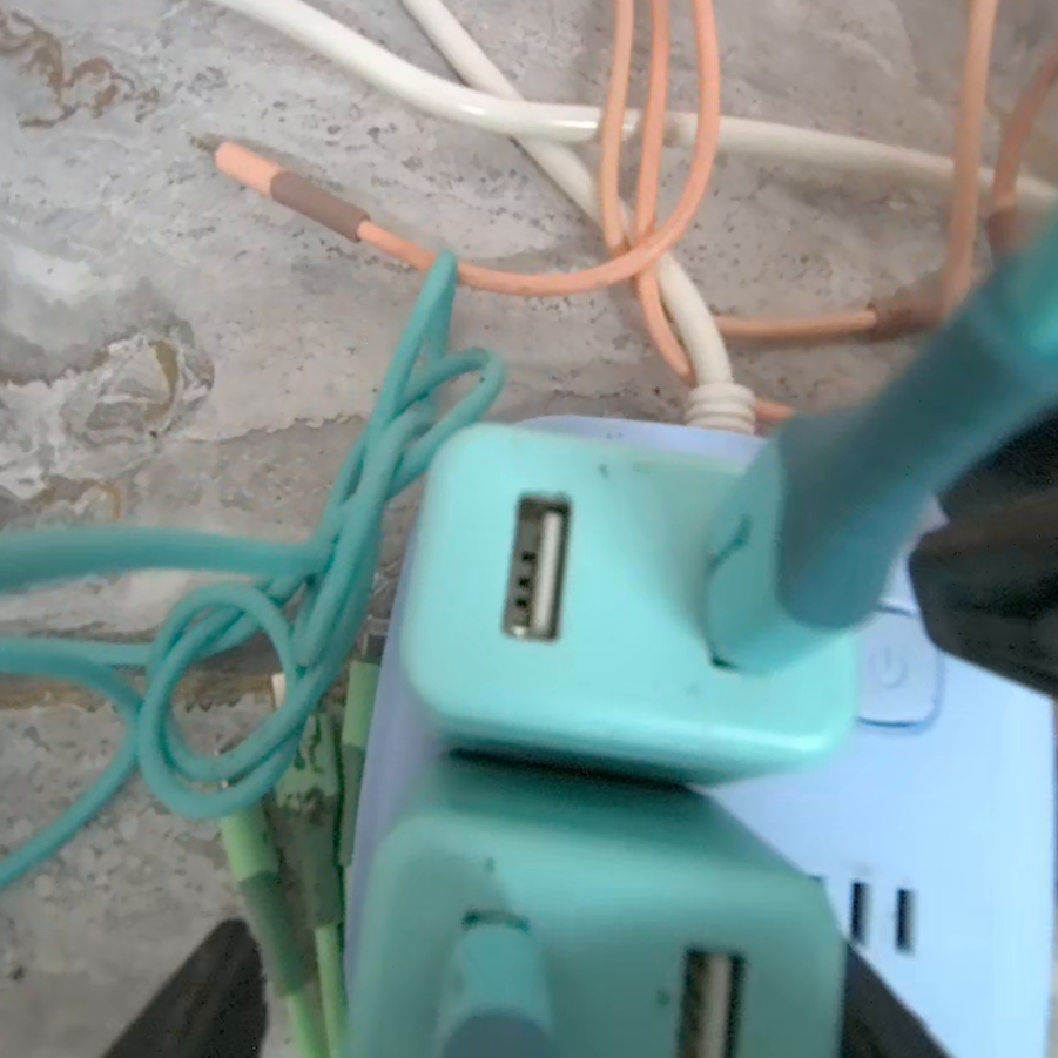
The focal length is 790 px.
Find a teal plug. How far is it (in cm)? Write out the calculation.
Location: (660, 965)
Opposite edges: (356, 956), (840, 1004)
Size in the image = sqrt((840 - 356)^2 + (1004 - 956)^2) = 486 px
True size ≈ 3.9 cm
Depth = focal length * true size / size in the image = 790 * 3.9 / 486 = 6.3 cm
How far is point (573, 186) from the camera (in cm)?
15.9
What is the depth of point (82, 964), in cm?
13.3
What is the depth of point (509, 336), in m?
0.155
